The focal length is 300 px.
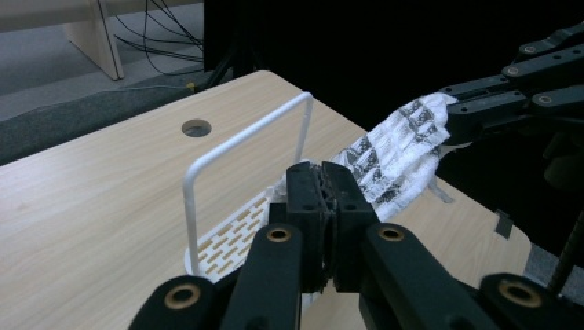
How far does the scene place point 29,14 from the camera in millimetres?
1167

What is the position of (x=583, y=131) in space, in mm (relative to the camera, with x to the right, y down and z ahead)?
(127, -15, 130)

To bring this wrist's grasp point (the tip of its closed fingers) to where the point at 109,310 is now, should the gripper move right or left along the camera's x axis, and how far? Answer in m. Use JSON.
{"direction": "left", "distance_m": 0.195}

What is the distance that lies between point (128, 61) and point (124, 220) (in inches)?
64.43

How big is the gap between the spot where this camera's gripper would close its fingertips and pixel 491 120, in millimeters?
100

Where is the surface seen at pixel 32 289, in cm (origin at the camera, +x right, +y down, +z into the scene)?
(-26.3, 12.6, 30.1)

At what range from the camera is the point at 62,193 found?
0.380 meters

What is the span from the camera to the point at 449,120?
0.477ft

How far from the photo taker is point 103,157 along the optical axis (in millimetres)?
432

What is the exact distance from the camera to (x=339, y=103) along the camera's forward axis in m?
1.314

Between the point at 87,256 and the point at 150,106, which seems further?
the point at 150,106

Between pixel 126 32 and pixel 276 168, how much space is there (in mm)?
1909

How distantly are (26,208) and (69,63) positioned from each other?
1.604 m

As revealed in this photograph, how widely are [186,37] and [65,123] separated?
0.983 metres

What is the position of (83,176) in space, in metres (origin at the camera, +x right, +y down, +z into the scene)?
(-0.283, 0.016, 0.403)

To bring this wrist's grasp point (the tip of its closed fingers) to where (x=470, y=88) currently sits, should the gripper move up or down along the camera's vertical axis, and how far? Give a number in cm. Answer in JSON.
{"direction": "up", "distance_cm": 4.7}

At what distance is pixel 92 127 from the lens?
1.303 meters

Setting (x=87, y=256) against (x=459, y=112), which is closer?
(x=459, y=112)

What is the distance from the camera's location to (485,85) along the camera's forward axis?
15.3 cm

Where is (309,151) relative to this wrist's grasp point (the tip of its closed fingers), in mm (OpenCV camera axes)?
(20, -30, 400)

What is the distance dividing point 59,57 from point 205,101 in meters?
1.578

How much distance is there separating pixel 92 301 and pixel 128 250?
0.196ft

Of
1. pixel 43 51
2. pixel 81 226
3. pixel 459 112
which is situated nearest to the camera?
pixel 459 112

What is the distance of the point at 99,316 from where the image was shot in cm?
29.5

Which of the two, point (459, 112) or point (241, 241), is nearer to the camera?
point (459, 112)

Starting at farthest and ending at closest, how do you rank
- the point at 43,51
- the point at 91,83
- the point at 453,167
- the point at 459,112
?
1. the point at 43,51
2. the point at 91,83
3. the point at 453,167
4. the point at 459,112

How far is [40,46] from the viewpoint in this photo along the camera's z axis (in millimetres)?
1637
